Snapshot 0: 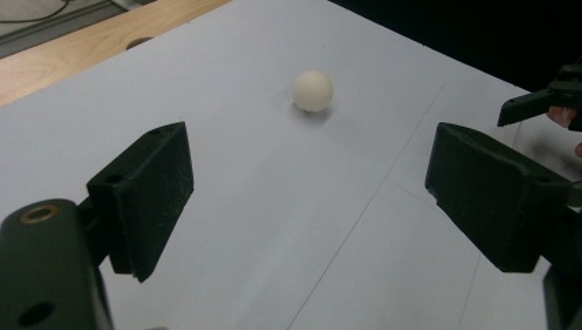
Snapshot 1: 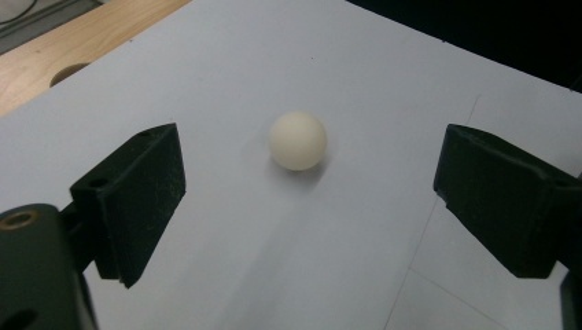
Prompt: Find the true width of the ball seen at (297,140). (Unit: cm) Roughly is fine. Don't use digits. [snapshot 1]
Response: four centimetres

